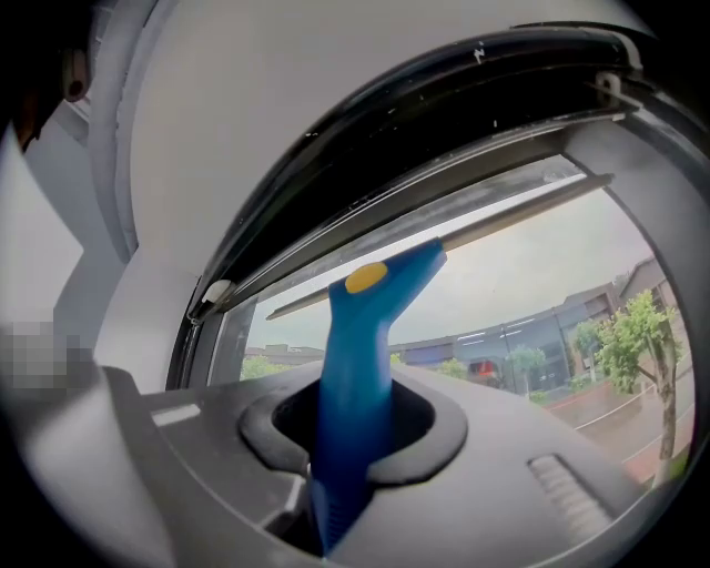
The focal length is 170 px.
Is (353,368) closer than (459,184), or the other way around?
(353,368)

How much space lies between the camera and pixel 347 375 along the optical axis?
7.0 centimetres

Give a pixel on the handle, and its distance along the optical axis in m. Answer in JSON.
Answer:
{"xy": [352, 365], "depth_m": 0.071}

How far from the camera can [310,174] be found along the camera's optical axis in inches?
3.13

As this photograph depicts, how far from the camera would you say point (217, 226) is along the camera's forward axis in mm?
270

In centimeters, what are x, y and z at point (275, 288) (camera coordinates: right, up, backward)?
(-14.2, -1.3, -26.8)

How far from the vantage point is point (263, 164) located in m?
0.183

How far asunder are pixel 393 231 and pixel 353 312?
10.4 centimetres

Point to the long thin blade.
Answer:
[465, 230]

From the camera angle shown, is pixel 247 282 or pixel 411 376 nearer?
pixel 411 376

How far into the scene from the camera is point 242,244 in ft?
0.389

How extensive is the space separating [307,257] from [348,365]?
0.545 feet

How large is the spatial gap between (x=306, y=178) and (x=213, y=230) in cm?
34.0

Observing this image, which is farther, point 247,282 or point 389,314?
point 247,282

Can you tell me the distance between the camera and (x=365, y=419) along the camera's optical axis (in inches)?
2.45

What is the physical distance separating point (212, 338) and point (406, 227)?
0.591 metres

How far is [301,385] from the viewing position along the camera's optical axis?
0.070 m

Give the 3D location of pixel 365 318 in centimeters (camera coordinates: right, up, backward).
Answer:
(0.3, -1.8, -8.0)

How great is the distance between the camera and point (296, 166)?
0.249 feet
